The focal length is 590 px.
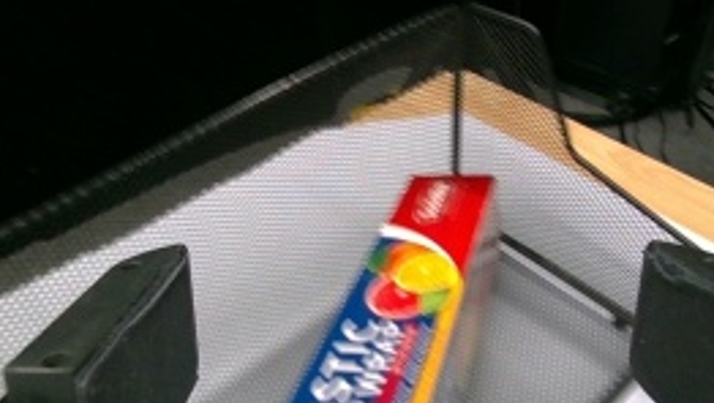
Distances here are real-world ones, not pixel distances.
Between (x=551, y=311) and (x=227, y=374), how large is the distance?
19.9cm

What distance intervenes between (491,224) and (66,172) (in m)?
0.913

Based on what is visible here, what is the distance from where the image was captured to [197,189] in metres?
0.268

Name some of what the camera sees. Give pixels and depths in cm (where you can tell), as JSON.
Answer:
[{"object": "mesh basket", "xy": [197, 219]}, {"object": "box", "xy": [399, 358], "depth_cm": 22.7}]

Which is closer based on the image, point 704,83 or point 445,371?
point 445,371

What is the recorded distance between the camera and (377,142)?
0.343 meters

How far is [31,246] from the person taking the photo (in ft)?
0.755

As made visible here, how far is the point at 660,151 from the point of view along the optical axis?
5.143 ft

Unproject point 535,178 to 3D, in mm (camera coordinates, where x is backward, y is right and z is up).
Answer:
(-345, 104, 13)

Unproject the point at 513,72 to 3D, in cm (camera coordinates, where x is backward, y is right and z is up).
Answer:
(-31.7, 8.3, 6.8)

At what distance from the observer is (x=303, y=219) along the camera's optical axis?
1.202ft

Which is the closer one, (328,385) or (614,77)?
(328,385)

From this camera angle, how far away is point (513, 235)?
38.2 centimetres

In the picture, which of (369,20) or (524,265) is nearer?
(524,265)

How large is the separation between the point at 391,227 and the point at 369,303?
64 millimetres

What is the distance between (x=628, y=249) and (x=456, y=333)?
13.0 centimetres

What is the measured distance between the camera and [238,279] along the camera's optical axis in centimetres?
36.6

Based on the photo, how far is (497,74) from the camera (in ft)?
1.070
